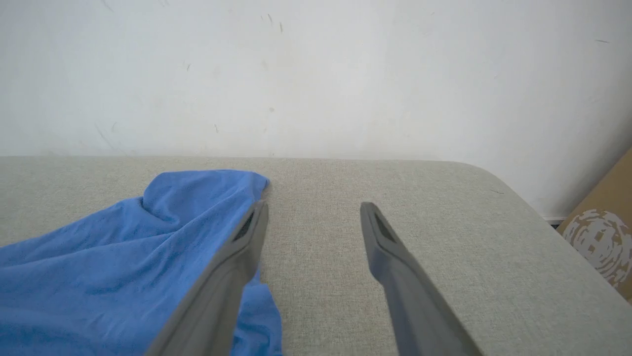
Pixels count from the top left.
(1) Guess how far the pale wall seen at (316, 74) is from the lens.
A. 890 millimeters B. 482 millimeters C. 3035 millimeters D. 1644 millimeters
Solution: B
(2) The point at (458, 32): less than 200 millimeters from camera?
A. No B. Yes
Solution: A
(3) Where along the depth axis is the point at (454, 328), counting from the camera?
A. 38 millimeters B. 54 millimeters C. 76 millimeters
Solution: B
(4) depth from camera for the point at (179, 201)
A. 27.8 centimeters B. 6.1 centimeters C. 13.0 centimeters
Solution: A
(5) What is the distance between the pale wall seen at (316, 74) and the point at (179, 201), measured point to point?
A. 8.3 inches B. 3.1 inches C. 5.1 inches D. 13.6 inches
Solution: D
